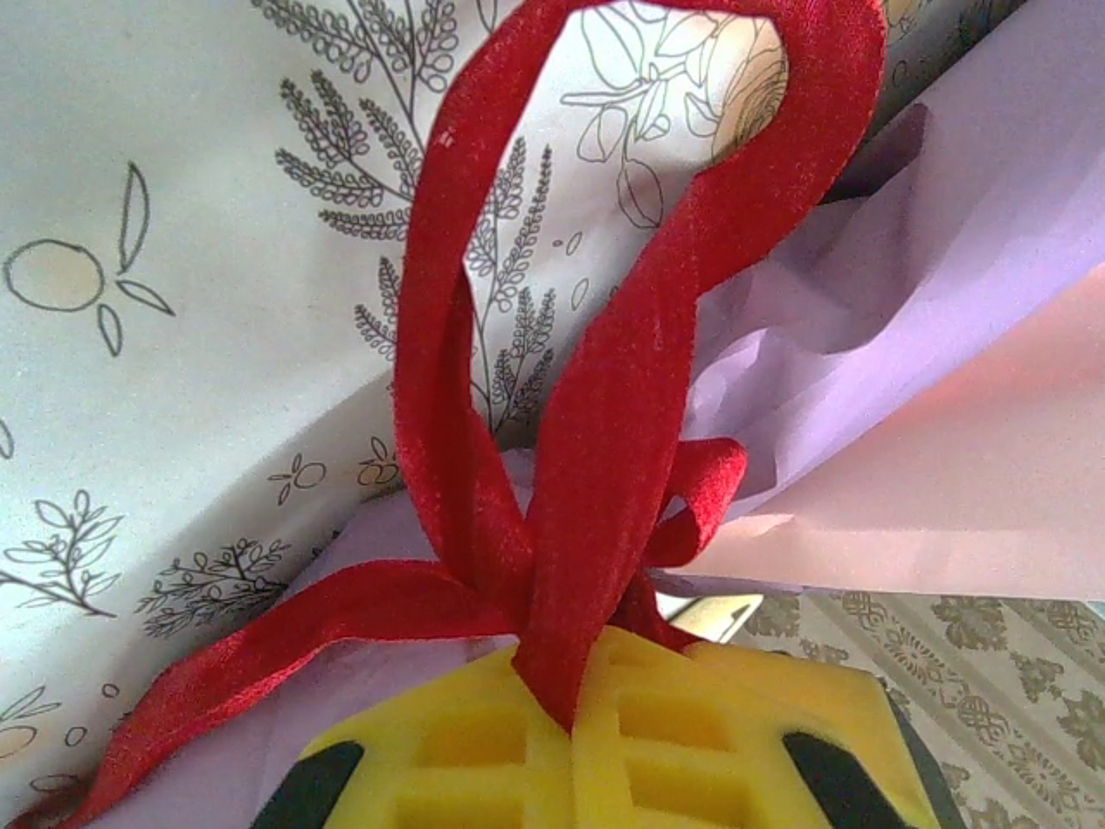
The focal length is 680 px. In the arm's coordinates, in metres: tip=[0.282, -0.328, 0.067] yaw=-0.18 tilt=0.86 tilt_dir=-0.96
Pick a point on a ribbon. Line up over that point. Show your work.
Ribbon: at (608, 389)
Spot straight below the gripper: (378, 426)
Error right in the image ≈ 0.017 m
Error up in the image ≈ 0.035 m
Image right, in the arm's axes = (cos(yaw), sin(yaw)) = (cos(-0.18), sin(-0.18)) = (0.984, -0.179)
Image up, in the arm's axes = (-sin(yaw), cos(yaw)) = (0.179, 0.984)
Move = error right × image right + error up × image up = 0.017 × (0.984, -0.179) + 0.035 × (0.179, 0.984) = (0.023, 0.031) m
Goal = tip + move = (0.282, -0.328) + (0.023, 0.031) = (0.305, -0.297) m
Length of the move = √(0.023² + 0.031²) = 0.039 m
Lined up before the move (within 0.02 m)? 0.039 ≥ 0.02, so no
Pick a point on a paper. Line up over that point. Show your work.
Paper: at (864, 294)
Spot straight below the gripper: (378, 426)
Error right in the image ≈ 0.070 m
Error up in the image ≈ 0.016 m
Image right, in the arm's axes = (cos(yaw), sin(yaw)) = (cos(-0.18), sin(-0.18)) = (0.984, -0.179)
Image up, in the arm's axes = (-sin(yaw), cos(yaw)) = (0.179, 0.984)
Move = error right × image right + error up × image up = 0.070 × (0.984, -0.179) + 0.016 × (0.179, 0.984) = (0.072, 0.003) m
Goal = tip + move = (0.282, -0.328) + (0.072, 0.003) = (0.354, -0.325) m
Length of the move = √(0.072² + 0.003²) = 0.072 m
Lined up before the move (within 0.02 m)? 0.072 ≥ 0.02, so no
